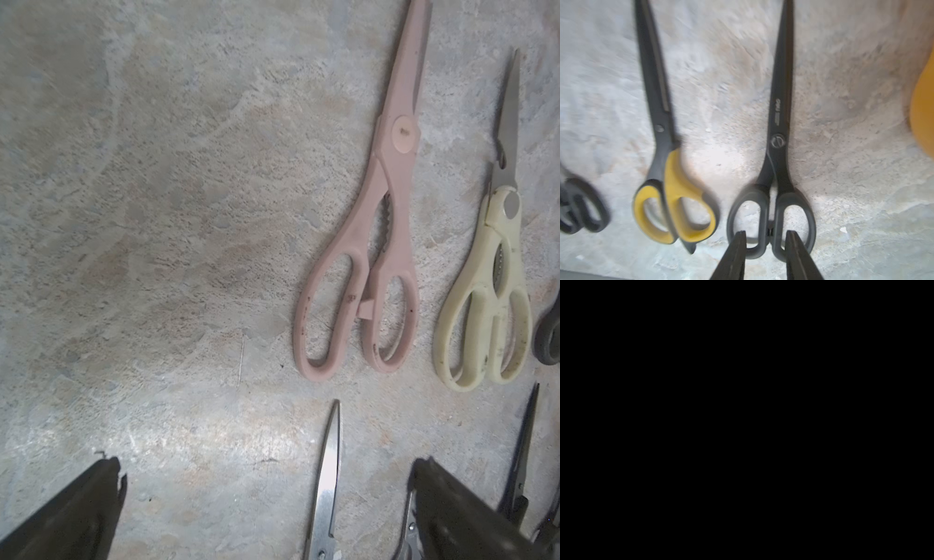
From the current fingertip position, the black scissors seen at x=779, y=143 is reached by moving 0.7 centimeters right, 4.0 centimeters up and 3.5 centimeters forward.
